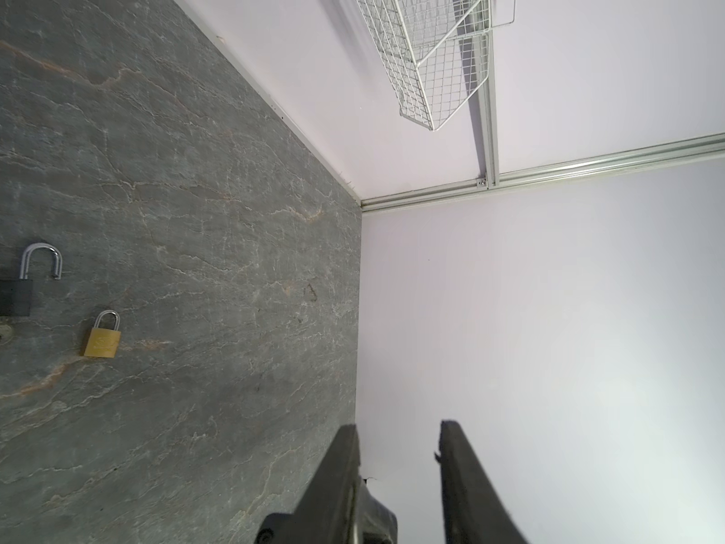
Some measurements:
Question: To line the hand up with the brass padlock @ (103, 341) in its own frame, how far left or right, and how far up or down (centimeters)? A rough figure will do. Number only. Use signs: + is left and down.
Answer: +27, +10

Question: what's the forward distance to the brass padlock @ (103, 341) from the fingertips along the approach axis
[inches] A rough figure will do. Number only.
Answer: 7

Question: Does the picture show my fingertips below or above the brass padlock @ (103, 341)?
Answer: below

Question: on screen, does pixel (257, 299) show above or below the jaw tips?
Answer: above

